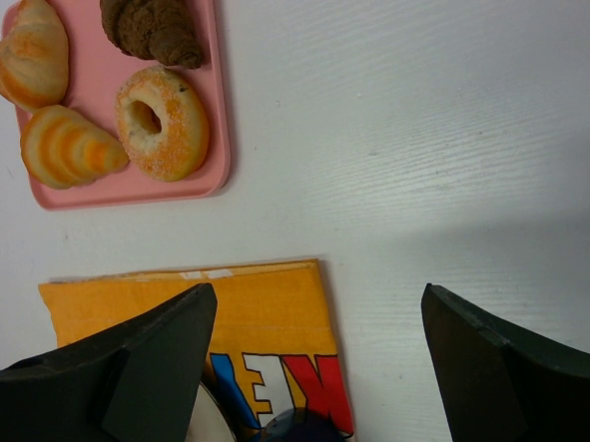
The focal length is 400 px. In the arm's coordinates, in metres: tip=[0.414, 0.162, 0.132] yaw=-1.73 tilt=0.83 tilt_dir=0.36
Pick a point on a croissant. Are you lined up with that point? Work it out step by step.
Croissant: at (67, 152)
Where the gripper would land if it went straight down: (412, 241)
Offset right in the picture ~ -0.313 m
Offset up in the picture ~ 0.068 m
Picture right, in the arm's axes = (cos(yaw), sin(yaw)) = (cos(-1.73), sin(-1.73)) = (-0.159, -0.987)
Picture up, in the arm's axes = (-sin(yaw), cos(yaw)) = (0.987, -0.159)
Move = offset right * picture right + offset up * picture up = -0.313 * (-0.159, -0.987) + 0.068 * (0.987, -0.159) = (0.117, 0.298) m
New position = tip + move = (0.414, 0.162) + (0.117, 0.298) = (0.531, 0.460) m
Distance to move = sqrt(0.117**2 + 0.298**2) = 0.320 m
Lined up (within 0.02 m)? 0.320 >= 0.02, so no
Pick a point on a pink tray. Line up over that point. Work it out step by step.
Pink tray: at (101, 67)
Where the gripper would land if it went straight down: (412, 241)
Offset right in the picture ~ -0.305 m
Offset up in the picture ~ 0.150 m
Picture right, in the arm's axes = (cos(yaw), sin(yaw)) = (cos(-1.73), sin(-1.73)) = (-0.159, -0.987)
Picture up, in the arm's axes = (-sin(yaw), cos(yaw)) = (0.987, -0.159)
Move = offset right * picture right + offset up * picture up = -0.305 * (-0.159, -0.987) + 0.150 * (0.987, -0.159) = (0.197, 0.277) m
New position = tip + move = (0.414, 0.162) + (0.197, 0.277) = (0.611, 0.439) m
Distance to move = sqrt(0.197**2 + 0.277**2) = 0.340 m
Already lined up (within 0.02 m)? 0.340 >= 0.02, so no
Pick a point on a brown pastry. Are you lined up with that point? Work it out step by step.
Brown pastry: at (147, 29)
Where the gripper would land if it went straight down: (412, 241)
Offset right in the picture ~ -0.191 m
Offset up in the picture ~ 0.153 m
Picture right, in the arm's axes = (cos(yaw), sin(yaw)) = (cos(-1.73), sin(-1.73)) = (-0.159, -0.987)
Picture up, in the arm's axes = (-sin(yaw), cos(yaw)) = (0.987, -0.159)
Move = offset right * picture right + offset up * picture up = -0.191 * (-0.159, -0.987) + 0.153 * (0.987, -0.159) = (0.181, 0.164) m
New position = tip + move = (0.414, 0.162) + (0.181, 0.164) = (0.595, 0.326) m
Distance to move = sqrt(0.181**2 + 0.164**2) = 0.244 m
Lined up (within 0.02 m)? 0.244 >= 0.02, so no
